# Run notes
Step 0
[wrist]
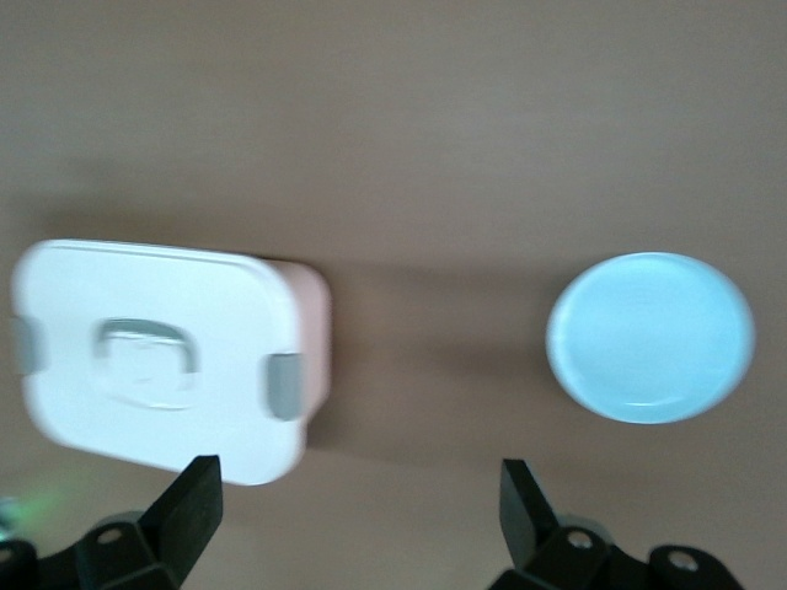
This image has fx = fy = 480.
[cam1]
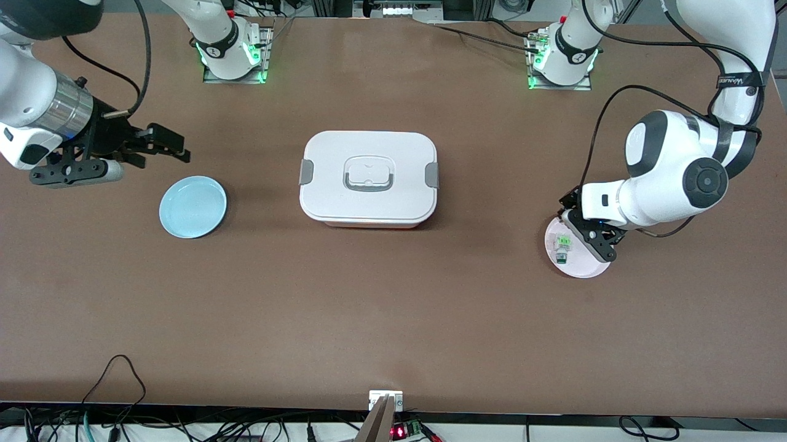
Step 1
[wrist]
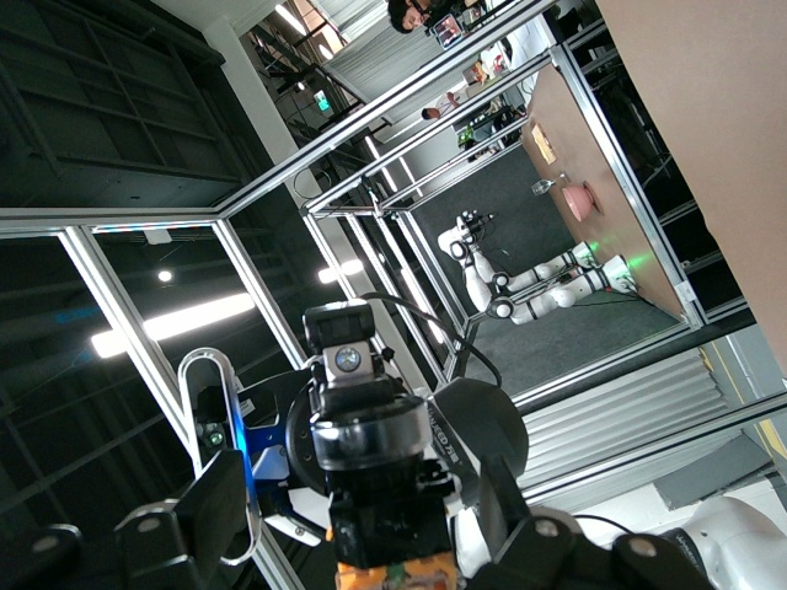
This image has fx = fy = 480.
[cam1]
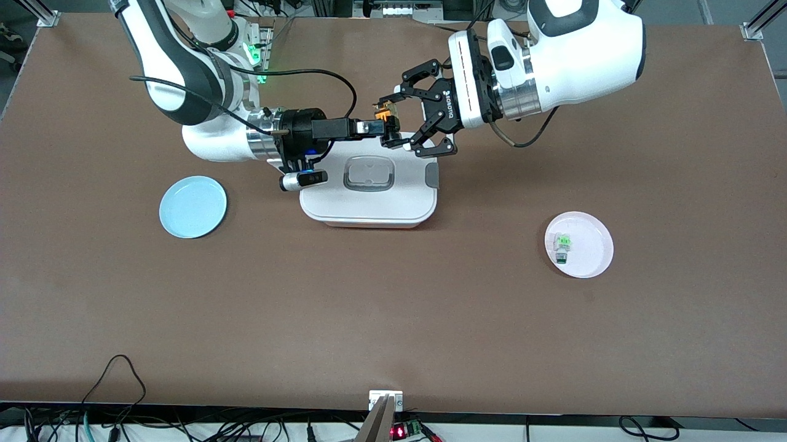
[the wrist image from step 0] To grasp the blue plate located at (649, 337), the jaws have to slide right.
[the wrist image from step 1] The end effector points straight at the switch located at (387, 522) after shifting 0.008 metres right and 0.025 metres down.
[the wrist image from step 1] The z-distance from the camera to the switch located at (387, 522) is 0.175 metres.
